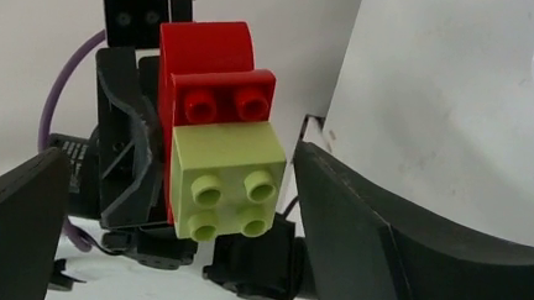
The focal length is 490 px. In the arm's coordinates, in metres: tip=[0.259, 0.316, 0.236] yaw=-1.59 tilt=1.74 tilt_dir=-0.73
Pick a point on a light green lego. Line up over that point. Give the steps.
Light green lego: pixel (228, 167)
Going straight down, the gripper lands at: (181, 154)
Offset right in the picture: about 0.004 m
Offset up in the picture: about -0.016 m
Picture right, in the arm's axes = (cos(yaw), sin(yaw)) = (cos(-1.59), sin(-1.59)) = (-0.019, -1.000)
Picture up, in the arm's axes = (-sin(yaw), cos(yaw)) = (1.000, -0.019)
Move = offset right * picture right + offset up * picture up = 0.004 * (-0.019, -1.000) + (-0.016) * (1.000, -0.019) = (-0.016, -0.004) m
Goal = tip + move = (0.259, 0.316) + (-0.016, -0.004) = (0.243, 0.312) m
Length of the move = sqrt((-0.016)^2 + (-0.004)^2) = 0.016 m
Lined up already (within 0.02 m)? 0.016 < 0.02, so yes
